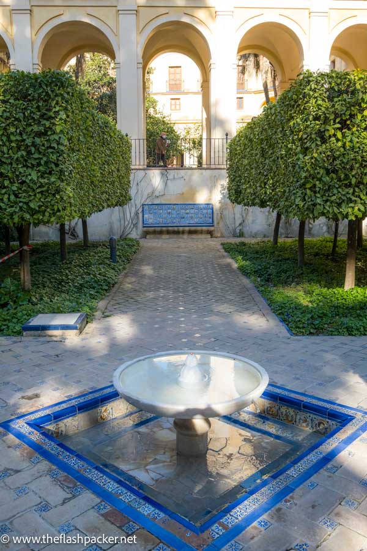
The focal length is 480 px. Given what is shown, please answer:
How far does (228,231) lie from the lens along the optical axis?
1859cm

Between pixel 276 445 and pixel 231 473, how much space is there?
1.85 feet

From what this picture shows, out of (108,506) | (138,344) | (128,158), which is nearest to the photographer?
(108,506)

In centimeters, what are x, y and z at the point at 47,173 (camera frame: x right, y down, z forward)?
(-217, -162, 759)

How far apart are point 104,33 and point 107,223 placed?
24.7ft

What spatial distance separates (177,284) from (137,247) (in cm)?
545

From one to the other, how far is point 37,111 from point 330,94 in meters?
4.90

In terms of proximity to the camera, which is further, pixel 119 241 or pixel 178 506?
pixel 119 241

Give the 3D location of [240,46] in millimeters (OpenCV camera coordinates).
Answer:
(2684, -10836, 22578)

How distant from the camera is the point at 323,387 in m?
4.62

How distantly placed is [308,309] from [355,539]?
5.21 metres

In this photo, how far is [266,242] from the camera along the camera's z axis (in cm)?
1653

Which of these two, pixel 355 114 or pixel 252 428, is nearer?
pixel 252 428

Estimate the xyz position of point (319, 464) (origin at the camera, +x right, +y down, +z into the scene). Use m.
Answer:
(0.93, 1.29, 3.24)

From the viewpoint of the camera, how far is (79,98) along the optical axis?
933cm

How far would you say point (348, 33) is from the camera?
20891 mm

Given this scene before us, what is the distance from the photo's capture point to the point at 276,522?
2.68 m

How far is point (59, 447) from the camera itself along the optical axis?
349cm

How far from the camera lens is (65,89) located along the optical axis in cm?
781

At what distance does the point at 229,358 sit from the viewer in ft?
14.1

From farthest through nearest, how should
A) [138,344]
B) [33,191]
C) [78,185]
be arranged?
[78,185] → [33,191] → [138,344]

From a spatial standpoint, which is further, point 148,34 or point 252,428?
point 148,34

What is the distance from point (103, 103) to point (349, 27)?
57.0 ft
